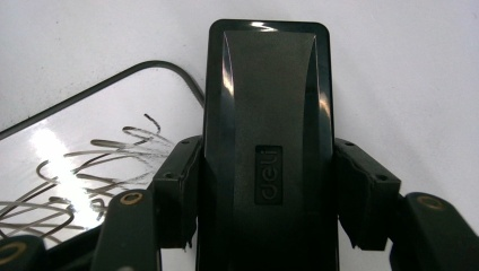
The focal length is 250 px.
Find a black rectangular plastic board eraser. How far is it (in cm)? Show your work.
Location: (268, 217)
Endpoints: (205, 145), (332, 145)
Size in pixels = 332 - 205 = 127 px
Physical size ≈ 4.2 cm
Distance = focal length × physical size / size in pixels = 250 × 4.2 / 127 = 8.3 cm
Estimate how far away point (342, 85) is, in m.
0.14
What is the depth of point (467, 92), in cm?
14.9
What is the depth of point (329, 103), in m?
0.08
